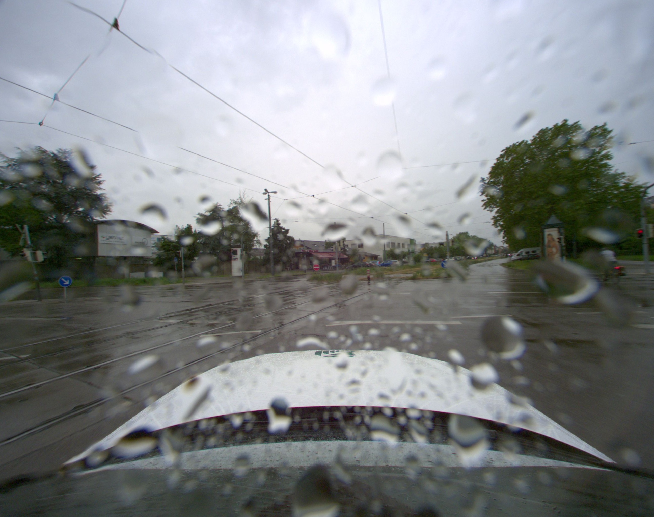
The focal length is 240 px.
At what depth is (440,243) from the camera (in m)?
18.1

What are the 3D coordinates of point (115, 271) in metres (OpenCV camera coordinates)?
(-32.06, 2.14, 36.24)

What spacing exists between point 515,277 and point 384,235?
6090 cm

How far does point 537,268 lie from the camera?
2297 cm

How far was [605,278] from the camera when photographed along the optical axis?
36.5 ft

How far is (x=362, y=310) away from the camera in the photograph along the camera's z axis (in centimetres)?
698

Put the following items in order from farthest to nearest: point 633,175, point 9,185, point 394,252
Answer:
point 394,252, point 9,185, point 633,175

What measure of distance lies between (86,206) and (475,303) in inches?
1844

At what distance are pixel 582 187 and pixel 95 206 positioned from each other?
61.9m

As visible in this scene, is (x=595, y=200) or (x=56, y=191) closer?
(x=595, y=200)

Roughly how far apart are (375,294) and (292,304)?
3592 millimetres

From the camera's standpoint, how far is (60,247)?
103ft

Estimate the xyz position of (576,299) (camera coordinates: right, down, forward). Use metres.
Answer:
(7.47, 1.26, 7.44)

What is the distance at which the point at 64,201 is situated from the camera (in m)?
32.8

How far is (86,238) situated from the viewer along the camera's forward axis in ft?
119

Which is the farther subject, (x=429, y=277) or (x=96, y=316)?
(x=429, y=277)

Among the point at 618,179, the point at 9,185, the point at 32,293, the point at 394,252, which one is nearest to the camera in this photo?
the point at 32,293

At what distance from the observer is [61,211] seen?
34.1 meters

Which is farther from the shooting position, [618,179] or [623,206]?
[623,206]

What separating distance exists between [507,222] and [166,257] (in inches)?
1977

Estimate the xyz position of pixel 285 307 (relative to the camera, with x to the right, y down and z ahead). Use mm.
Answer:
(-1599, 1728, 8584)

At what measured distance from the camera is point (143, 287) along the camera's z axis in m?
22.6

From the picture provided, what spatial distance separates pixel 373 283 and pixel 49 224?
1573 inches
